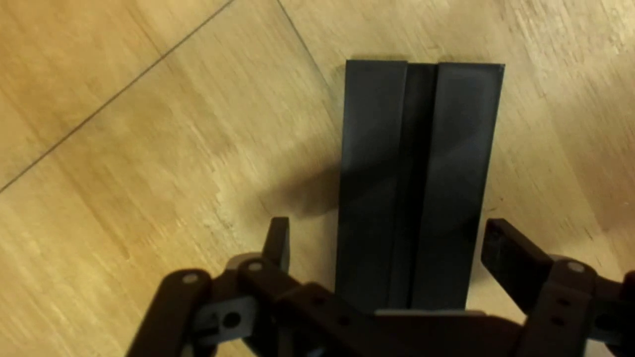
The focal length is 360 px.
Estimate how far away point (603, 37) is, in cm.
14.6
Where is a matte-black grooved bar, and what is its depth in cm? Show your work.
Position in the image: (372, 148)
Edge pixels: (339, 183), (484, 191)
Size in the image = √((484 − 339)² + (191 − 183)²) = 145 px
Actual size ≈ 6.1 cm
Depth = focal length × actual size ÷ size in the image = 360 × 6.1 ÷ 145 = 15.1 cm
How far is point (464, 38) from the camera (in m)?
0.154
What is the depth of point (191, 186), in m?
0.192
